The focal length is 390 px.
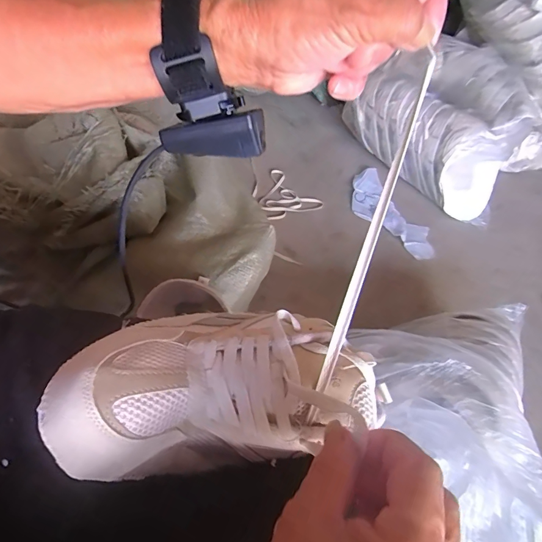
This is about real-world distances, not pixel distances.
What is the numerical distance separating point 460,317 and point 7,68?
657mm

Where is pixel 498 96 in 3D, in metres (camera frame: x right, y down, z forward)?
(0.475, -0.364, 0.806)

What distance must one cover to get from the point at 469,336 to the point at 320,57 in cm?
52.6

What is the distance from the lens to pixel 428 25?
210 mm

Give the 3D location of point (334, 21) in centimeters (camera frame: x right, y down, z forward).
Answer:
(3.2, -12.7, 19.6)

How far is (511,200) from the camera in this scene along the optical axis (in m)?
0.977

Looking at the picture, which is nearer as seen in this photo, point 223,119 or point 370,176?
point 223,119

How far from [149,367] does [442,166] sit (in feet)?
2.806

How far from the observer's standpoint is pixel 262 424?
23.9cm

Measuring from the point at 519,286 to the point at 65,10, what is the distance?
0.918m

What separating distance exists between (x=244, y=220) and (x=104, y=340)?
38.9 cm

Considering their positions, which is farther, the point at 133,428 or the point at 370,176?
the point at 370,176

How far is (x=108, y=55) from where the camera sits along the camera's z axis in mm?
219

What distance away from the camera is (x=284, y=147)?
3.532 feet

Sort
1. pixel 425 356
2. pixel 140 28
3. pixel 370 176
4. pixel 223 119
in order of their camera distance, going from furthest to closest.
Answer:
pixel 370 176, pixel 425 356, pixel 223 119, pixel 140 28

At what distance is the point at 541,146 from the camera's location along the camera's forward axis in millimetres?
994

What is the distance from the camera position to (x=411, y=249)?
882 millimetres

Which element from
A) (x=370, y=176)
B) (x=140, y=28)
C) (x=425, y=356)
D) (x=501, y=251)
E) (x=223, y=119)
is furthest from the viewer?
(x=370, y=176)

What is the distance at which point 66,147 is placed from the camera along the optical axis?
611 mm

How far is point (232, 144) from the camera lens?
263 millimetres

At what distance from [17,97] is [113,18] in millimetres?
74

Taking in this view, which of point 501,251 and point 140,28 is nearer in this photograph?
point 140,28

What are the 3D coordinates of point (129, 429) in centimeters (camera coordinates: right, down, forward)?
(-7.9, 8.9, 21.5)
